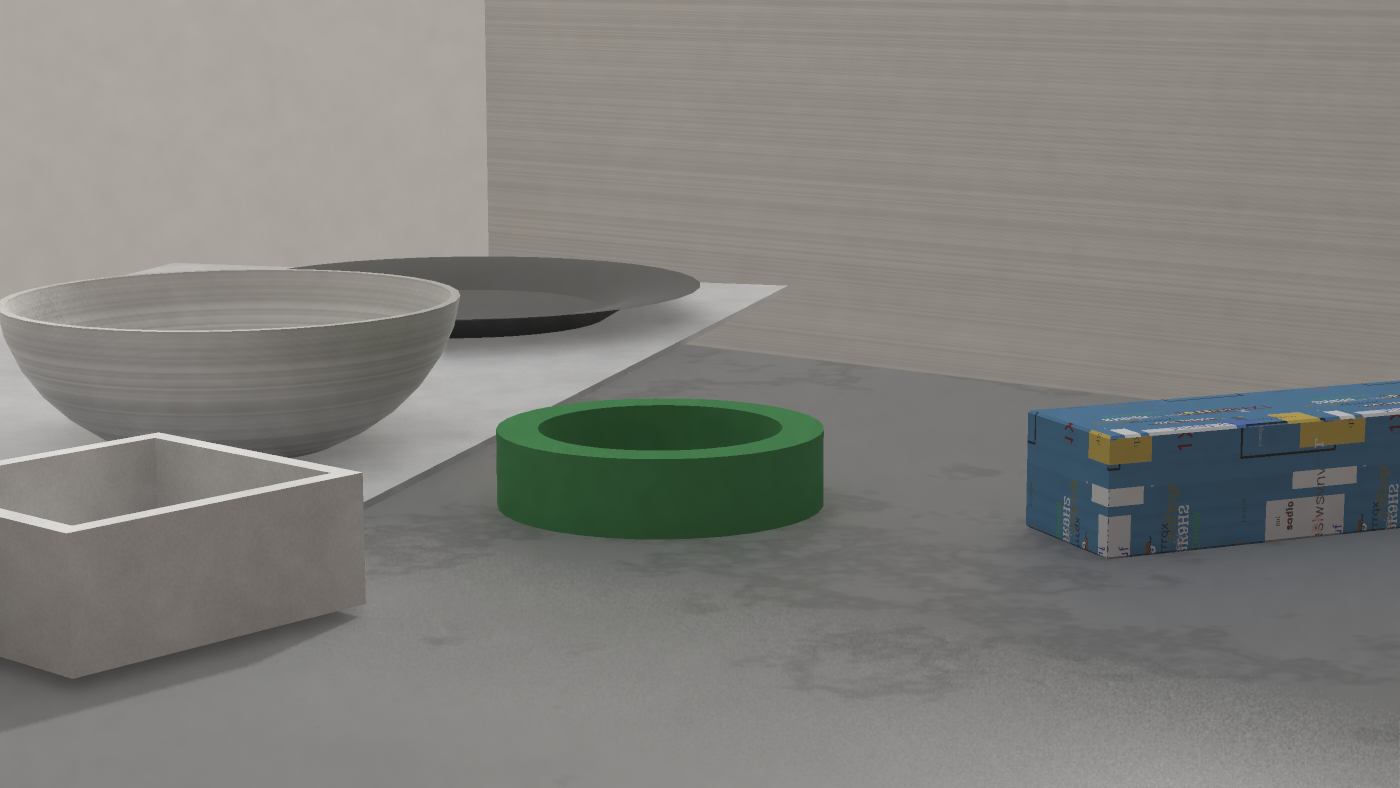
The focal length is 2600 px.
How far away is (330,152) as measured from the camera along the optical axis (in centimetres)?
473.2

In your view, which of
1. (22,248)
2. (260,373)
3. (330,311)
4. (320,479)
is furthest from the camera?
(22,248)

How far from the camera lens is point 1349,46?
1.214m

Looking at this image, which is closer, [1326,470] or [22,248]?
[1326,470]

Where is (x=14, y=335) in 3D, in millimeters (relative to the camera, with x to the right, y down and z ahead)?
(-222, -19, 843)

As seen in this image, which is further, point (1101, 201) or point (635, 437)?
point (1101, 201)

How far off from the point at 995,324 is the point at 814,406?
39.4 cm

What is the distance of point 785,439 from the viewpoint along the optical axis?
2.582 ft

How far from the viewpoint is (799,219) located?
55.94 inches

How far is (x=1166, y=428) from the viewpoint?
74.2 centimetres

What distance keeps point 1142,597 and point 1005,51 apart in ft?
2.211

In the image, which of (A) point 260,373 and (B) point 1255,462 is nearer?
(B) point 1255,462

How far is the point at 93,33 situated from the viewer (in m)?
4.386

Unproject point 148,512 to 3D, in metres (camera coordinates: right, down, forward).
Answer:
(-0.133, 0.029, 0.626)

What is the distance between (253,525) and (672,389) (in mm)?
383

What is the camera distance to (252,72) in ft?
15.096

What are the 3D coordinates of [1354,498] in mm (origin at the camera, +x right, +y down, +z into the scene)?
(193, 31, 766)

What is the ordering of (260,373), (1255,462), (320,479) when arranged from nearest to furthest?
1. (320,479)
2. (1255,462)
3. (260,373)

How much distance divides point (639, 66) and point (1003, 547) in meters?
0.768

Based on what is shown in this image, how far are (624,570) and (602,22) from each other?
0.806 m

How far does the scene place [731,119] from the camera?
144.0 centimetres

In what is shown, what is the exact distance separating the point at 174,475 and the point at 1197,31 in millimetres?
696

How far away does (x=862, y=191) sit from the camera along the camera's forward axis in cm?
139.3
